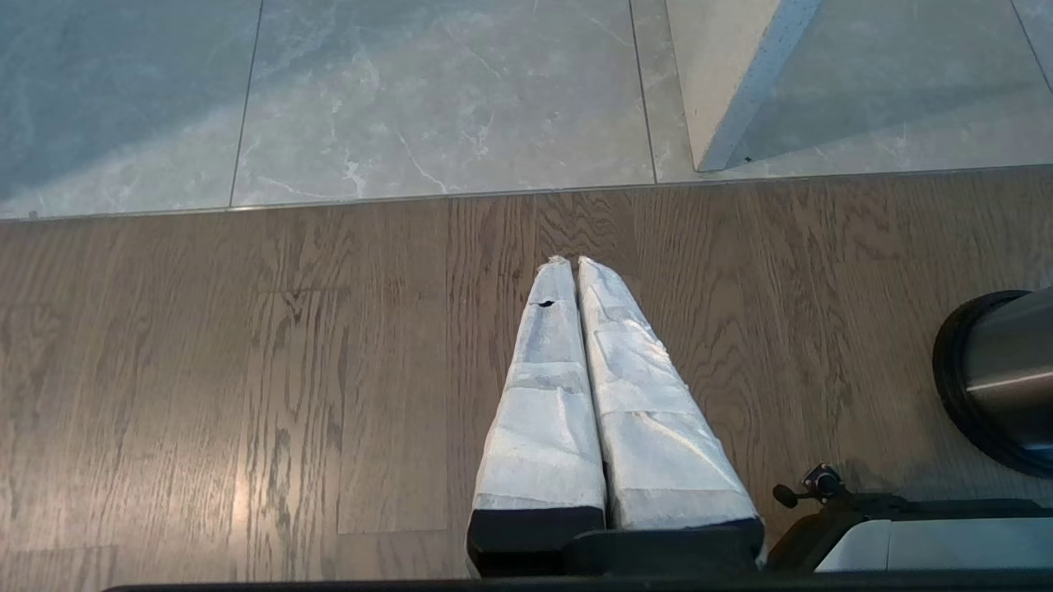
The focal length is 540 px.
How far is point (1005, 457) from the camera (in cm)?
62.7
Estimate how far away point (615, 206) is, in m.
0.757
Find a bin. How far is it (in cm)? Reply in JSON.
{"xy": [999, 363], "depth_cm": 60.3}
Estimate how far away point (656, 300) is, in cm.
71.2
